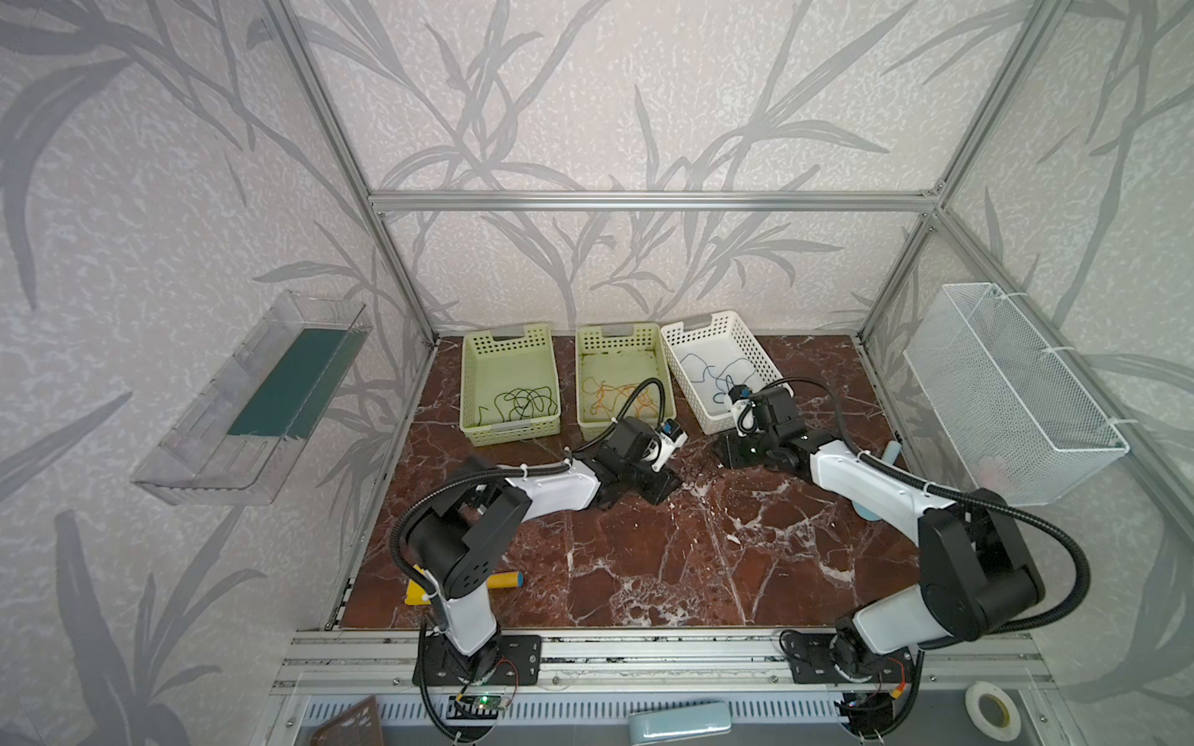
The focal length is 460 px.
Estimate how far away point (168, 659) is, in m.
0.569
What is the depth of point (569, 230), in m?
1.043
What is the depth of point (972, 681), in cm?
73.1
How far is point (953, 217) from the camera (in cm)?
95.1
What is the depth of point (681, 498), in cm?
93.6
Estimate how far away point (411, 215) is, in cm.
100.5
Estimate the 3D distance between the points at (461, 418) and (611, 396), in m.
0.344
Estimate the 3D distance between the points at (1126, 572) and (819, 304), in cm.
76.8
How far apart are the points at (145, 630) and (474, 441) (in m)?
0.535
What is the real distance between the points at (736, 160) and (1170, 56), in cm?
58.3
